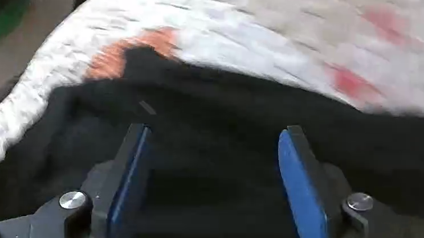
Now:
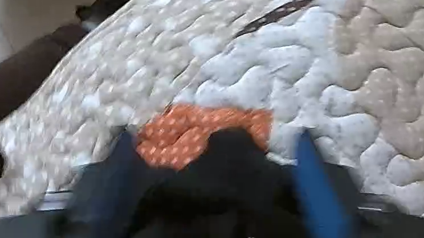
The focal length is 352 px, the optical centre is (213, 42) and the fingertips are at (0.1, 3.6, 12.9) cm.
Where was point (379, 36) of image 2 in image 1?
out of view
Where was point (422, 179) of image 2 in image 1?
[302, 48]
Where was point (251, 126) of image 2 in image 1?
[162, 38]
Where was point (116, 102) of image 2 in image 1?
[72, 54]
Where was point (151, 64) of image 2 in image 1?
[94, 26]
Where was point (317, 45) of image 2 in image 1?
out of view
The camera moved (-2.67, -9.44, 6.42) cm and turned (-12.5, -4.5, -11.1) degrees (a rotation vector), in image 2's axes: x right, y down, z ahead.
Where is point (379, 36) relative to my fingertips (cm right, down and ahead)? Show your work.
Match in image 1: out of view, so can't triangulate
Depth by eye ≈ 16.3 cm
Right of the camera ≈ 8.3 cm
Down from the camera ≈ -0.3 cm
Offset = (right, down, depth) − fingertips = (8.3, -0.3, 16.3) − (0.1, 3.6, 12.9) = (8.2, -3.9, 3.4) cm
Between the fingers? no
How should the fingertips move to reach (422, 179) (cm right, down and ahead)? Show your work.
Match in image 1: (302, 48)
Lens distortion: too large to triangulate
Depth by eye ≈ 13.7 cm
Right of the camera ≈ 10.0 cm
Down from the camera ≈ 6.5 cm
Offset = (right, down, depth) − fingertips = (10.0, 6.5, 13.7) − (0.1, 3.6, 12.9) = (9.9, 2.9, 0.8) cm
Between the fingers? no
